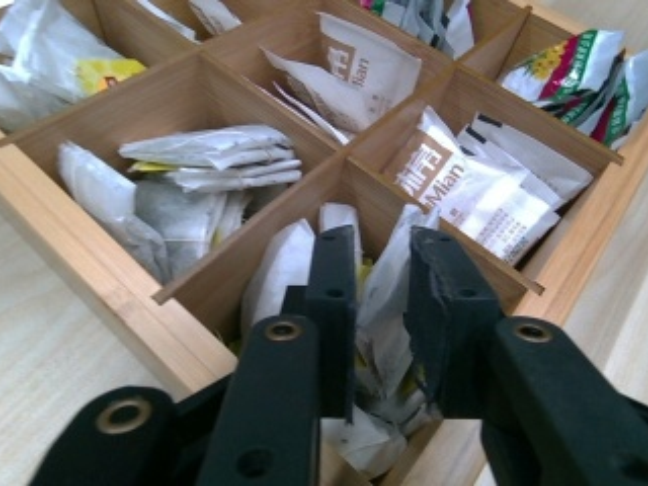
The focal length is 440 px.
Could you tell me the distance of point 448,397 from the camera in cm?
7.7

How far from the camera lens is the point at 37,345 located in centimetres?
17.2

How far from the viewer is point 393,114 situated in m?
0.151

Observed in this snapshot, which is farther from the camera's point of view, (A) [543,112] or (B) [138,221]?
(A) [543,112]

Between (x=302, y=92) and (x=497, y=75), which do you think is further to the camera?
(x=497, y=75)

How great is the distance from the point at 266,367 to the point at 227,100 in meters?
0.125

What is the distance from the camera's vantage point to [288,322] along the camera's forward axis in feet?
0.239

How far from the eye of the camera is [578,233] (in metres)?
0.130

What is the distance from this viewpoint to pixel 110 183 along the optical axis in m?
0.124

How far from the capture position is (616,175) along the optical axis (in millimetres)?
146

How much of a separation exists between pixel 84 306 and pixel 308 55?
0.469 feet

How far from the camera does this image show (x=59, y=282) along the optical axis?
187 mm

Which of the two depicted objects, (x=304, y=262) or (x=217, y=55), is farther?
(x=217, y=55)

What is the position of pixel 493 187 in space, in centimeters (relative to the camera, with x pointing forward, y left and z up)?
(16.4, -6.5, 2.1)

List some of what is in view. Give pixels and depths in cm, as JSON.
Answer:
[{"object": "white tea sachet", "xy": [383, 308], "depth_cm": 10.5}]

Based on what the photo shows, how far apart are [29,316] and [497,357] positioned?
0.594 ft

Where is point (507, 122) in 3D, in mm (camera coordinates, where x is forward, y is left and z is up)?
(166, -71, 47)
